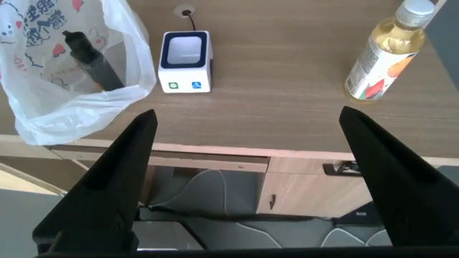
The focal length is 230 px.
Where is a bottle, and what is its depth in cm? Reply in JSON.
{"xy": [384, 53], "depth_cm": 35.1}
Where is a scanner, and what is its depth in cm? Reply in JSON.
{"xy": [185, 61], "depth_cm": 44.3}
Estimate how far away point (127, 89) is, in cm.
38.4
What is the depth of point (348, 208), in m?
0.788
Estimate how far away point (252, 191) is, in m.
1.063
